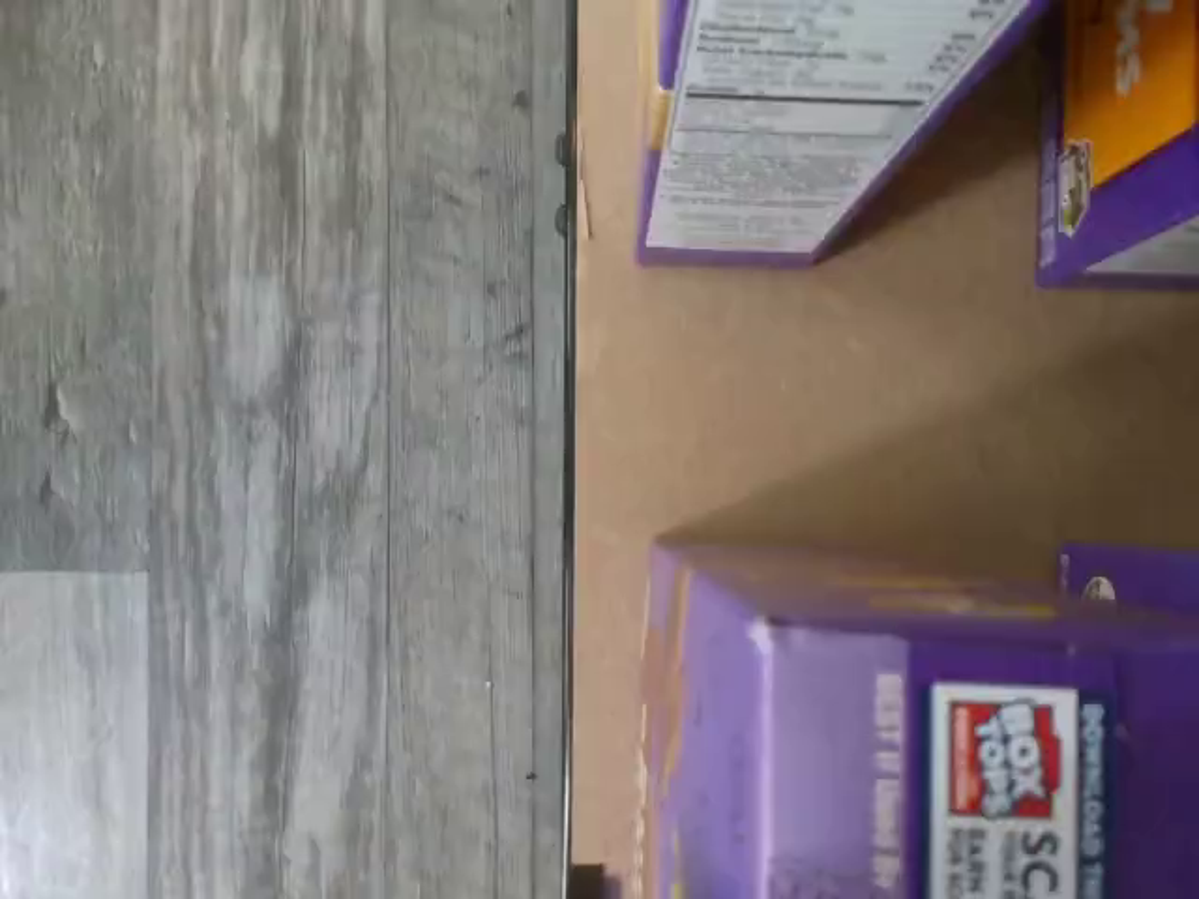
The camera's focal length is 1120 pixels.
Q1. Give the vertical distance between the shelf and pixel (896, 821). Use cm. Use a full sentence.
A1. Relative to the shelf, the height of pixel (896, 821) is 20.0 cm.

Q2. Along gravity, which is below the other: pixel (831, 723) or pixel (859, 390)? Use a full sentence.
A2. Of pixel (831, 723) and pixel (859, 390), pixel (859, 390) is lower.

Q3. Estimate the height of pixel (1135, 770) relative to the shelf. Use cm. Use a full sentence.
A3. Relative to the shelf, the height of pixel (1135, 770) is 20.0 cm.

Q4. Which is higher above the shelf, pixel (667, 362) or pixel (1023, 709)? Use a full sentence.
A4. The one that's higher is pixel (1023, 709).

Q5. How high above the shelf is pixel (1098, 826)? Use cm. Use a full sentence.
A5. Pixel (1098, 826) is 20.0 cm above the shelf.

